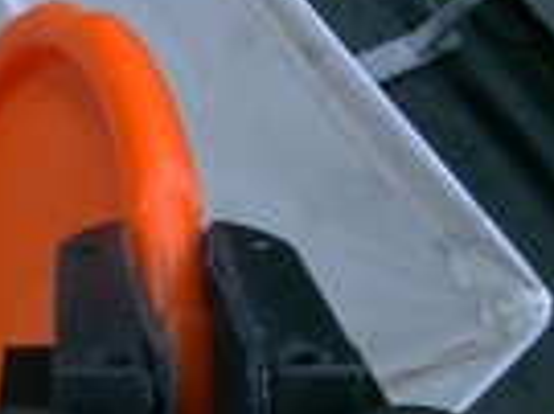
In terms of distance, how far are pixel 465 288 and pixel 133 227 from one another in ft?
1.124

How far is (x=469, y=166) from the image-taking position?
6.159ft

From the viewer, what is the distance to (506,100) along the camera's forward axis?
202.9 cm

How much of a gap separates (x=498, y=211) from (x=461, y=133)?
178mm

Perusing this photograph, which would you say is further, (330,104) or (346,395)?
(330,104)

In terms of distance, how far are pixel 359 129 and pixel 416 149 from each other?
3.1 cm

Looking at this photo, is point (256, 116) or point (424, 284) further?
point (256, 116)

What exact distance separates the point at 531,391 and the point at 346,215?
1.309 meters

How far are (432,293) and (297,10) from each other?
0.498 feet

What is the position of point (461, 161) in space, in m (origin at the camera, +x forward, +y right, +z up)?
(1.869, 0.351, 0.087)

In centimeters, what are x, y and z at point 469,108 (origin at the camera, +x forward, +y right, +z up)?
(195.6, 38.3, 20.1)

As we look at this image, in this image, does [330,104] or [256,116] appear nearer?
[330,104]

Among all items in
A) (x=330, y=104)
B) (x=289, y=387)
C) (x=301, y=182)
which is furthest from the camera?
(x=301, y=182)

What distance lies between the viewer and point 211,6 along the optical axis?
47.7 centimetres

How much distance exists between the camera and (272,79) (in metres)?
0.469

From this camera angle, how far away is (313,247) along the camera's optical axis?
0.496m

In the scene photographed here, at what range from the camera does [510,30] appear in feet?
6.960

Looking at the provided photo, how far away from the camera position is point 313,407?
8.1 cm

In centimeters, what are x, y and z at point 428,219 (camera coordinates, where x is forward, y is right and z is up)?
(44.3, 6.9, -0.6)

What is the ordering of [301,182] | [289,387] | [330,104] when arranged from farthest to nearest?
[301,182] → [330,104] → [289,387]

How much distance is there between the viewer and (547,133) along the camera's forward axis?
6.715 feet

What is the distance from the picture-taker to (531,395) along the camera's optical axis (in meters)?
1.675

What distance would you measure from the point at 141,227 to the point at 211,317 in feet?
0.067
